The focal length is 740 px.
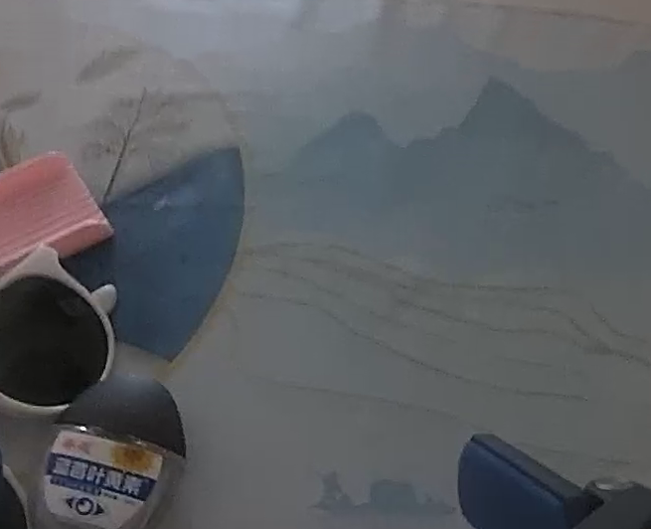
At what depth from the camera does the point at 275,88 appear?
0.981ft

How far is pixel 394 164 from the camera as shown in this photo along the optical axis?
0.894 feet

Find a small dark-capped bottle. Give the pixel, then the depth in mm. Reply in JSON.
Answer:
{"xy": [111, 475], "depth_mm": 174}

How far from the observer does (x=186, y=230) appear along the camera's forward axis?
9.75 inches

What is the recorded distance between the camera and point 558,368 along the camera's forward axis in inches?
8.65

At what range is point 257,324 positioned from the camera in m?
0.23

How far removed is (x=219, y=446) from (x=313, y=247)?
0.253 feet

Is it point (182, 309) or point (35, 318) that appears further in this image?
point (182, 309)

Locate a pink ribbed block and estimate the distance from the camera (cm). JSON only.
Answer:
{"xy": [37, 209], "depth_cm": 24.1}

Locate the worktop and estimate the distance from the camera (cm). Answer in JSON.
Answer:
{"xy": [449, 68], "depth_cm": 31.2}

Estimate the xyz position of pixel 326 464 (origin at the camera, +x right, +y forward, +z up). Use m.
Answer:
(0.001, 0.197, -0.054)

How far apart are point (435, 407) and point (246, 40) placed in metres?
0.19

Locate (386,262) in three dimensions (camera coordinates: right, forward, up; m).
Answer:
(0.020, 0.243, 0.001)

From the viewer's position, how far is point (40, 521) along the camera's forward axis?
6.64 inches

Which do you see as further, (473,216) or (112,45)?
(112,45)

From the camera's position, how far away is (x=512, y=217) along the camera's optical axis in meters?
0.26

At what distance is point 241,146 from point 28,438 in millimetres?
135

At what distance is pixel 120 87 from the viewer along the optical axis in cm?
29.6

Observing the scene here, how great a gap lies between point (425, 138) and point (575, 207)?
63 millimetres

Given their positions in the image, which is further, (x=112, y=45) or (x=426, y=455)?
(x=112, y=45)
